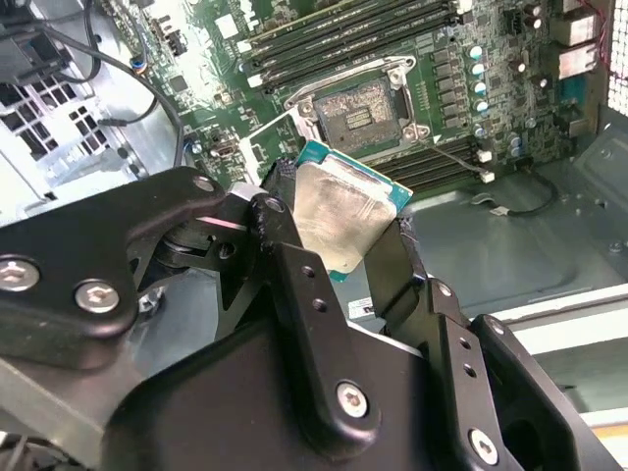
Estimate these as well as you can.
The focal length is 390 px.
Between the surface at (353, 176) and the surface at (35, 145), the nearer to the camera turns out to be the surface at (353, 176).
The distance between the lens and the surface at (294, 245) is 4 inches.
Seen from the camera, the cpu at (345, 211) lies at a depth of 6 inches.
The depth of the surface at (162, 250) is 4 inches.
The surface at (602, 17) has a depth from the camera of 9 inches.
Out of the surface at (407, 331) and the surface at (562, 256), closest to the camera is the surface at (407, 331).
